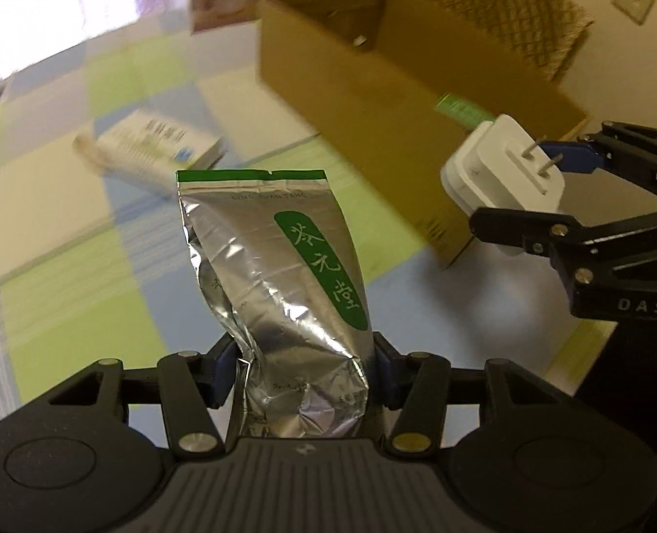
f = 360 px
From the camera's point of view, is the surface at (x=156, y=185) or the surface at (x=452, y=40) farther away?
the surface at (x=452, y=40)
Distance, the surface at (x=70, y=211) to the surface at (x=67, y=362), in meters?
0.156 metres
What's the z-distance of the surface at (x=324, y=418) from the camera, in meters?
0.114 metres
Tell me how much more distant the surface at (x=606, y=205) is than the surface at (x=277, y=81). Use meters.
0.324 metres
